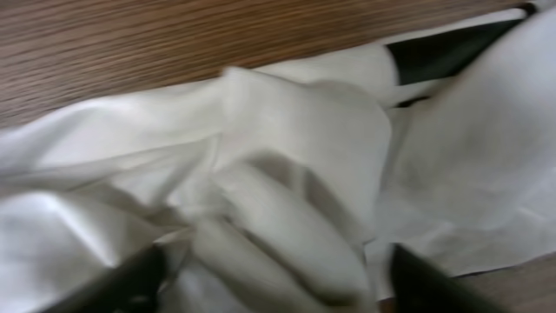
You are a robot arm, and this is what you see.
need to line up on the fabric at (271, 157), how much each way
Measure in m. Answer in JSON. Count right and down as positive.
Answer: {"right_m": -0.002, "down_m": -0.020}
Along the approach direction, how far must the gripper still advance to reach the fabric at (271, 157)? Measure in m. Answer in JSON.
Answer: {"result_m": 0.035}
